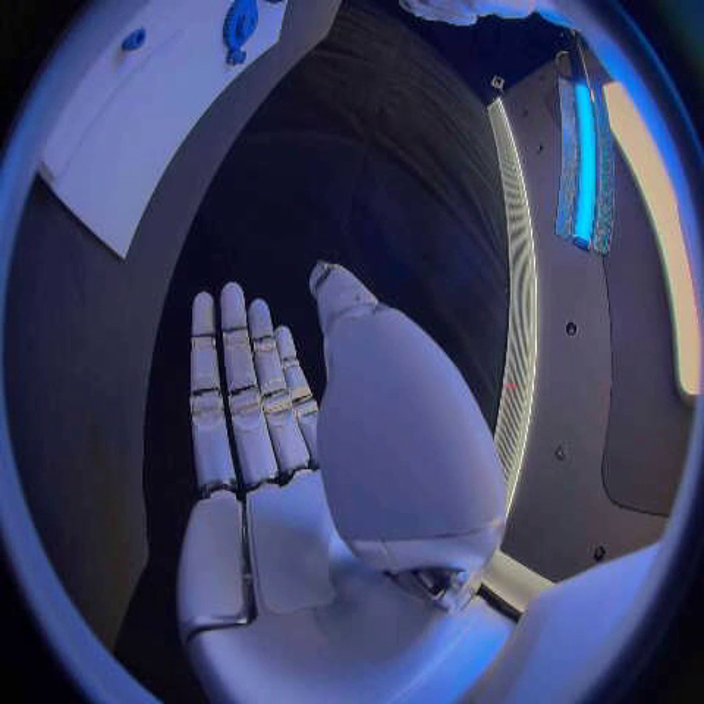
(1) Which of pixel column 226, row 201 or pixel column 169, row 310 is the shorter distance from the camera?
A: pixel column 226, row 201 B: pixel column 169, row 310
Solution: B
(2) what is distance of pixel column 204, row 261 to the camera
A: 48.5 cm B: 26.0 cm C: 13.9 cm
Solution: B
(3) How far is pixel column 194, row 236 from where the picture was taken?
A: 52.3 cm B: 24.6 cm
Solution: B
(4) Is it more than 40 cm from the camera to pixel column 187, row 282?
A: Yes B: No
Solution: B
